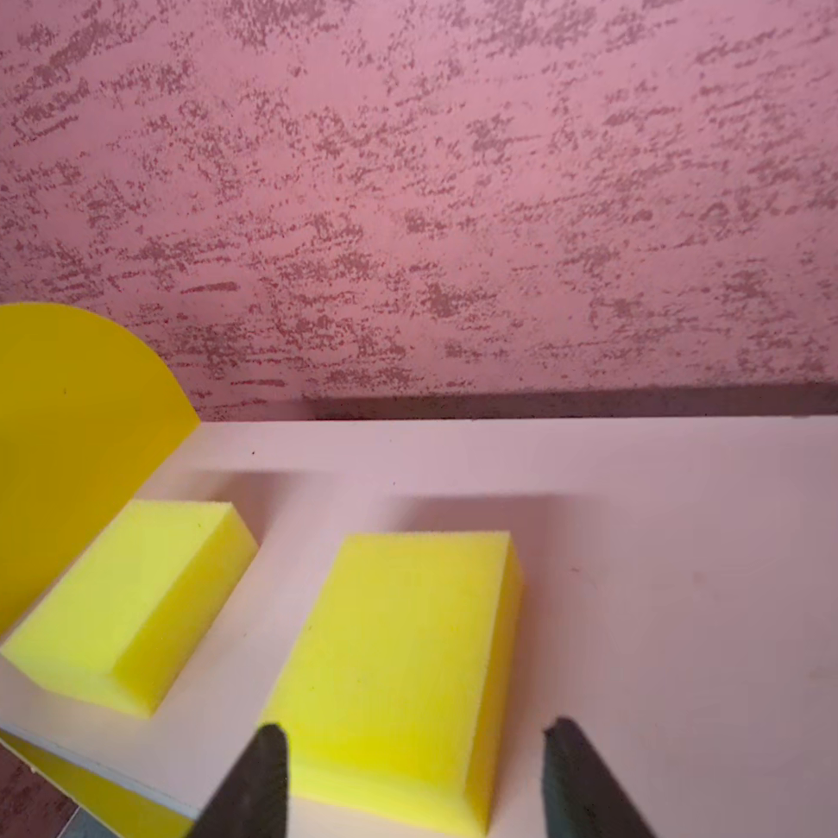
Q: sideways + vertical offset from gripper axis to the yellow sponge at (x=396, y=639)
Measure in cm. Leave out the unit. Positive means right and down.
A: -0.1, 5.8
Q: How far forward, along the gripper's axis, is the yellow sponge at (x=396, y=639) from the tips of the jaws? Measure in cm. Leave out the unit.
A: 8.0
